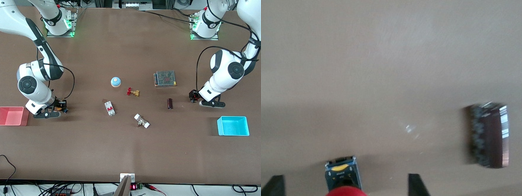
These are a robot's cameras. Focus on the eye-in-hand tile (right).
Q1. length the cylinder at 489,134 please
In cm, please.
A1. 6.5

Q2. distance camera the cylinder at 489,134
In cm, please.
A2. 22.3

